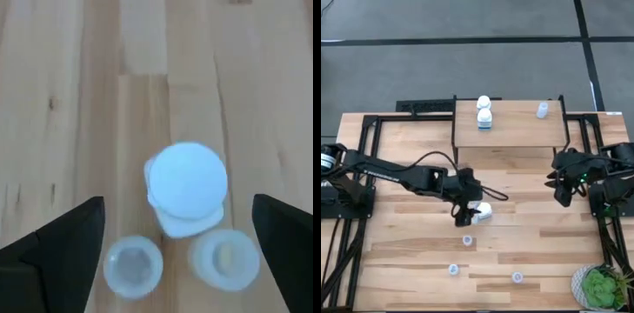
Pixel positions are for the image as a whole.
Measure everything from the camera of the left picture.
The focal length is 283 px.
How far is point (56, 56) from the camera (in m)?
0.258
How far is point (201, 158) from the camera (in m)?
0.141
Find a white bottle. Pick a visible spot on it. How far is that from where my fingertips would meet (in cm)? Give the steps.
Where the fingertips would meet: at (178, 209), depth ≈ 11.0 cm
White bottle: at (186, 181), depth ≈ 13.7 cm
Forward = object depth - fingertip depth = 13.7 - 11.0 = 2.7 cm
Right of the fingertips ≈ 0.6 cm
Down from the fingertips ≈ -0.9 cm
Distance = sqrt(forward^2 + right^2 + down^2) = sqrt(2.7^2 + 0.6^2 + (-0.9)^2) = 2.9 cm
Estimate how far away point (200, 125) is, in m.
0.237
